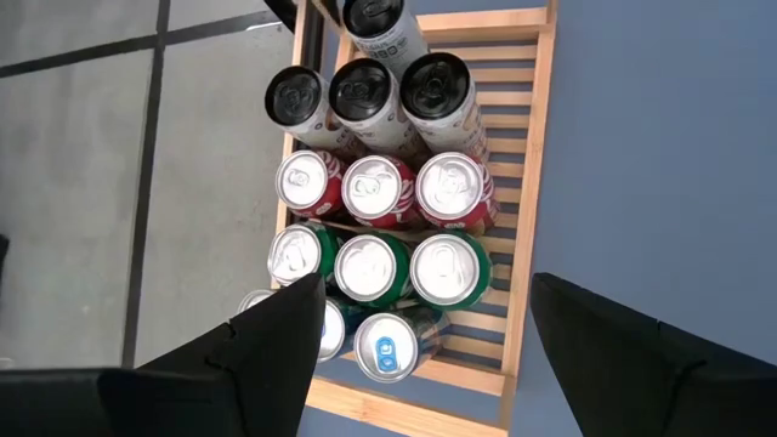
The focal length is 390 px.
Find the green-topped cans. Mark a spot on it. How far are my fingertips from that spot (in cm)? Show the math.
Where the fingertips would meet: at (428, 291), depth ≈ 11.0 cm
Green-topped cans: at (370, 267), depth ≈ 31.8 cm
Forward = object depth − fingertip depth = 31.8 − 11.0 = 20.8 cm
Right of the fingertips ≈ -2.7 cm
Down from the fingertips ≈ 1.7 cm
Straight-line distance = √(forward² + right² + down²) = √(20.8² + (-2.7)² + 1.7²) = 21.0 cm
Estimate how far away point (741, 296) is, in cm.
33.5
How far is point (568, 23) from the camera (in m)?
0.422
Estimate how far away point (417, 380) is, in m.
0.412
